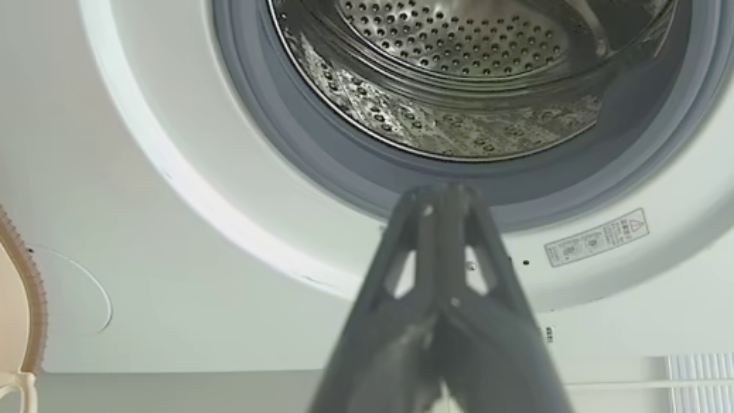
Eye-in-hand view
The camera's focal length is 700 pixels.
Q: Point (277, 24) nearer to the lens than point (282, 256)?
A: yes
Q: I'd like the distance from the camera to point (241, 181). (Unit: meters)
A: 0.553 meters
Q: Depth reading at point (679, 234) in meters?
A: 0.512 meters
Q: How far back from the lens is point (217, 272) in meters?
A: 0.596 meters
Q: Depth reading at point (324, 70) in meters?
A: 0.542 meters
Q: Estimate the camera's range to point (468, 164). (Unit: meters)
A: 0.562 meters
